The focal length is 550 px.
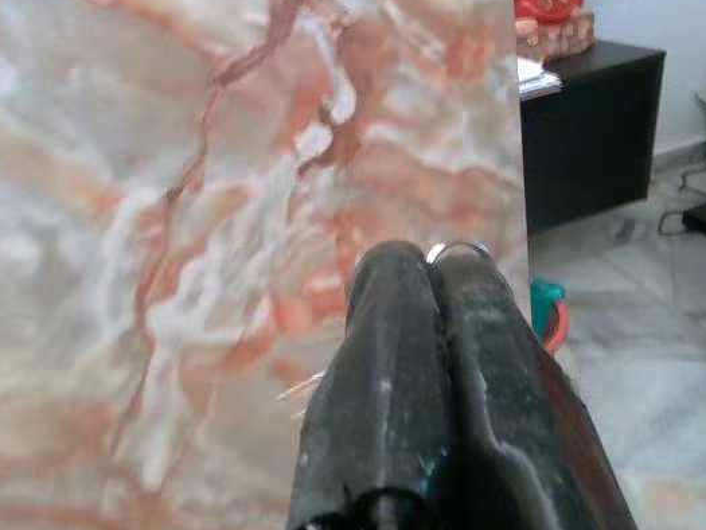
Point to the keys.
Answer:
[456,250]

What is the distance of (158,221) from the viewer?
1.133 feet

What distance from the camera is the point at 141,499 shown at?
0.440 metres

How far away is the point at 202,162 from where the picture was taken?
13.30 inches

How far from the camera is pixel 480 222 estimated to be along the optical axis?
16.78 inches

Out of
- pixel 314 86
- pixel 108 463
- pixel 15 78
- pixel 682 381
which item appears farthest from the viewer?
pixel 682 381

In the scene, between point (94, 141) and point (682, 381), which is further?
point (682, 381)

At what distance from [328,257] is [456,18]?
18.5 cm

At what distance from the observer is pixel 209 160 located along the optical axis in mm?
339

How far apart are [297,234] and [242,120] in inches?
3.43

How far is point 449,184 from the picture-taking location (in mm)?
402

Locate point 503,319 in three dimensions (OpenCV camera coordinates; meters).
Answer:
(0.019, 0.007, 0.067)

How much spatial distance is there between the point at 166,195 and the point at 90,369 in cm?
13.5

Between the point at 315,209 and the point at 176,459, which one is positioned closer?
the point at 315,209

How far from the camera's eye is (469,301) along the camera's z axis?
0.231 ft

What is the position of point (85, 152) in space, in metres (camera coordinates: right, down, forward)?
(-0.154, -0.065, 0.314)

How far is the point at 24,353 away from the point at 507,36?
385mm

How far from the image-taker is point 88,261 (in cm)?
34.3
